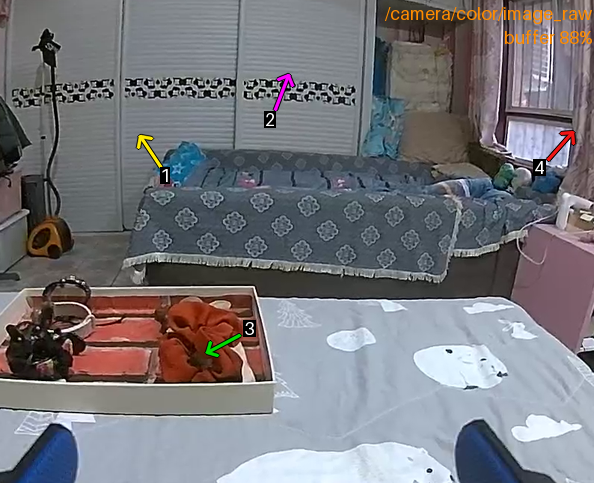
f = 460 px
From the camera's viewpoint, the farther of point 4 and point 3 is point 4.
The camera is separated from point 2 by 12 ft.
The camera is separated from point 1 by 11 ft.
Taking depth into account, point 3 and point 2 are 11 ft apart.
